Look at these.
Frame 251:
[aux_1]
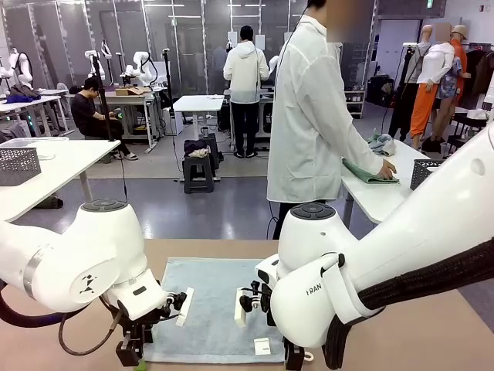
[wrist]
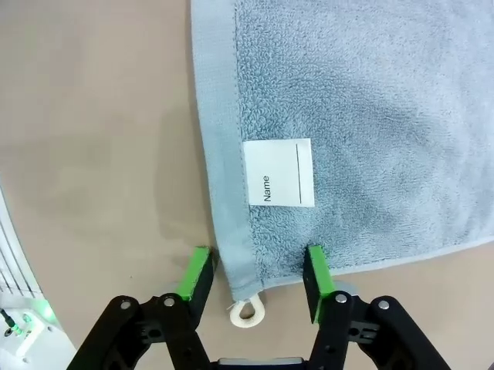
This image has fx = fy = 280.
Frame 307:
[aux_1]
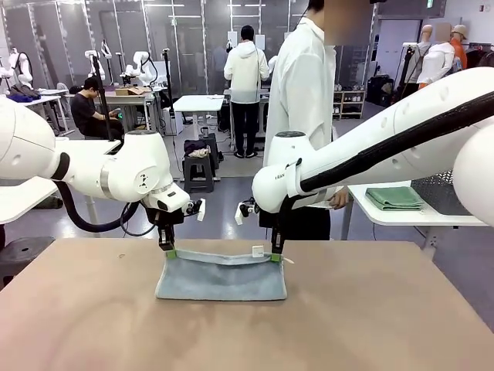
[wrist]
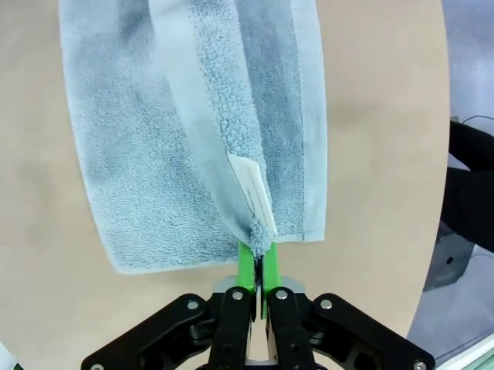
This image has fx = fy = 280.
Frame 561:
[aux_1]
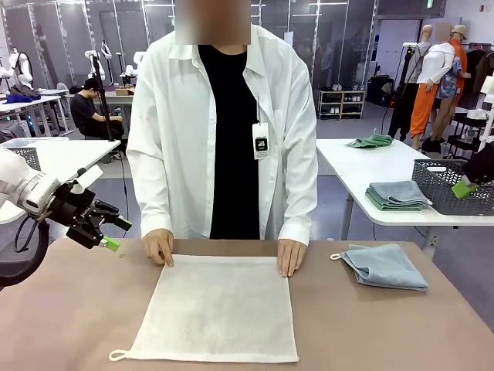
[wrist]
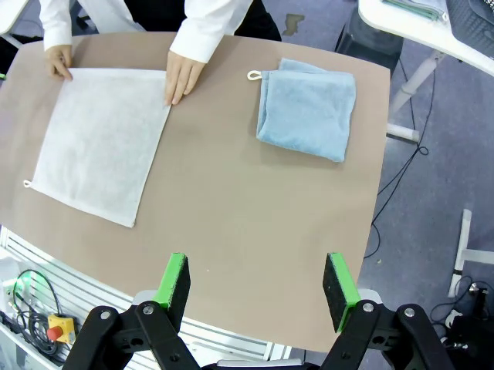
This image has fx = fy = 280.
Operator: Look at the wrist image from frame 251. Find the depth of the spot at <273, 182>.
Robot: 13.3 cm
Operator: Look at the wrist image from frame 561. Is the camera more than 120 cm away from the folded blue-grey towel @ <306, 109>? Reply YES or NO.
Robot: NO
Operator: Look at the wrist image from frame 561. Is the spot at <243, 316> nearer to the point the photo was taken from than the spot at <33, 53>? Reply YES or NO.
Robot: YES
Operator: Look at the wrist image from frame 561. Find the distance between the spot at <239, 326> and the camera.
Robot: 48.2 cm
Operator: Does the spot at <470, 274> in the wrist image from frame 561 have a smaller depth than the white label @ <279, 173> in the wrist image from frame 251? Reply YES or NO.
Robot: NO
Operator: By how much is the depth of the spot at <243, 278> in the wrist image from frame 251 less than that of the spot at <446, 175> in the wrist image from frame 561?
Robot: 114.7 cm
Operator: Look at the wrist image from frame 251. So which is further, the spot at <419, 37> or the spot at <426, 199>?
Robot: the spot at <426, 199>
